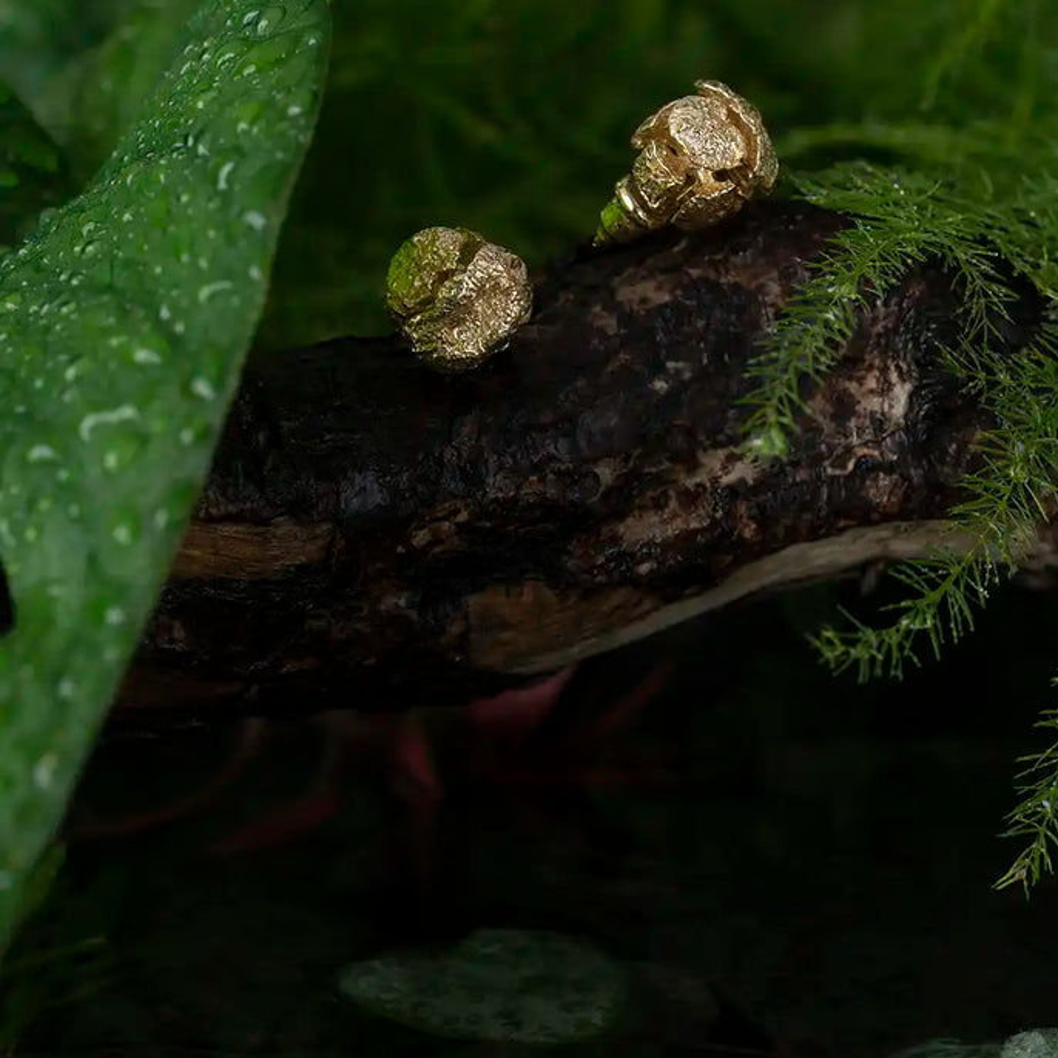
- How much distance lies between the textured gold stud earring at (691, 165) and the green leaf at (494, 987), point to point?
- about 3 inches
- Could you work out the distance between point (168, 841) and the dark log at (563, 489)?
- about 2 inches
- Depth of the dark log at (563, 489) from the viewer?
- about 8 inches
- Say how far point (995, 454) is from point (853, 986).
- about 2 inches
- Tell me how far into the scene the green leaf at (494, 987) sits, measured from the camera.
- about 8 inches
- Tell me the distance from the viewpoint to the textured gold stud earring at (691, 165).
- about 8 inches
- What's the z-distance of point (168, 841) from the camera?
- about 9 inches
